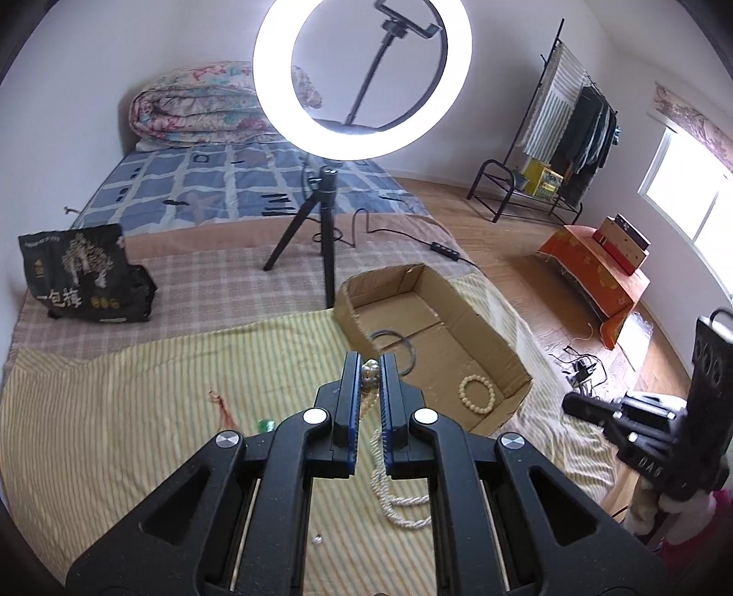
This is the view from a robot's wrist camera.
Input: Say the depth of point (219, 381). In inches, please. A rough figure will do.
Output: About 11 inches.
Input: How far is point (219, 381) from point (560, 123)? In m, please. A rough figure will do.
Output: About 2.42 metres.
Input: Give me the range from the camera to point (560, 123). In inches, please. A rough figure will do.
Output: About 58 inches.
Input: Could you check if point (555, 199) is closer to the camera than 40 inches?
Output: No.
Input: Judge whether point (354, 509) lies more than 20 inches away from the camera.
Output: No.
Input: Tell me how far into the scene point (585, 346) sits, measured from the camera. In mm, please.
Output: About 1095 millimetres.
